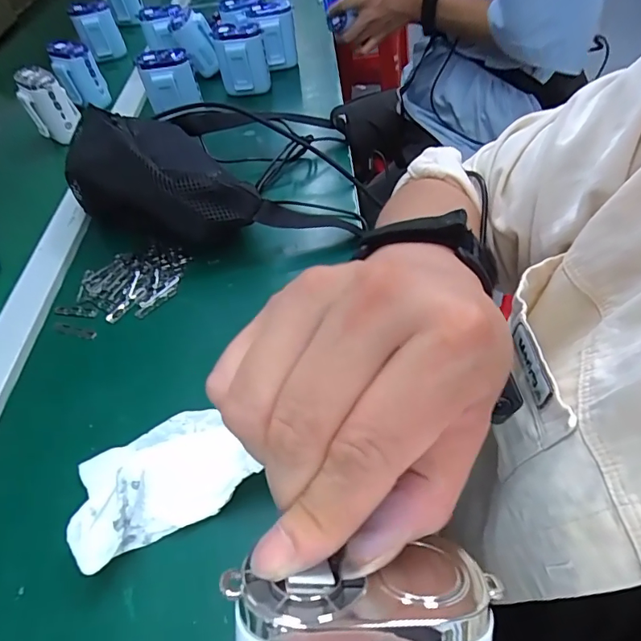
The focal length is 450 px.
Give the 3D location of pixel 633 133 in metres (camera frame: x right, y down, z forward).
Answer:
(0.142, -0.085, 0.204)

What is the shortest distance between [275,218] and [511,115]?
53.7 centimetres

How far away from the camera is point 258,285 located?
42.1cm

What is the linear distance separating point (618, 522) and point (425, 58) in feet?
2.69

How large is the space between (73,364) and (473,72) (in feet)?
2.38

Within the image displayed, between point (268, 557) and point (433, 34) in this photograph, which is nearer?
point (268, 557)

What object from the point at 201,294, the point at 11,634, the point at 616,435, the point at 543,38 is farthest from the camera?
the point at 543,38

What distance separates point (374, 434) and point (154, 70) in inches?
24.34

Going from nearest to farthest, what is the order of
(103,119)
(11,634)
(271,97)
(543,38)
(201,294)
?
(11,634) < (201,294) < (103,119) < (543,38) < (271,97)

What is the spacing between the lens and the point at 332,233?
0.42m

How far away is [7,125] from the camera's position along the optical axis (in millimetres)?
895

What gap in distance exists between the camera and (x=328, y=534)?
116 millimetres

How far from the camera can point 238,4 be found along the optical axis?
27.02 inches

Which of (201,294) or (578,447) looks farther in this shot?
(201,294)

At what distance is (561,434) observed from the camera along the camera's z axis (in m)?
0.19

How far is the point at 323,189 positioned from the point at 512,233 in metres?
0.30

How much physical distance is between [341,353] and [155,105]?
62.7cm

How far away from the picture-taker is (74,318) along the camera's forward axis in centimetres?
40.7

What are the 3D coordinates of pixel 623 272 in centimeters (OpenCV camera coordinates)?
(14.0, -2.2, 20.8)

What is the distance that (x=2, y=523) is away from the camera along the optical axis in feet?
0.96

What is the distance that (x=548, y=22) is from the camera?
0.57 meters

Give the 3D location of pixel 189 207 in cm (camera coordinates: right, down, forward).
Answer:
(-11.5, -10.0, 39.7)

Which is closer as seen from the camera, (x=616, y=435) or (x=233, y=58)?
(x=616, y=435)
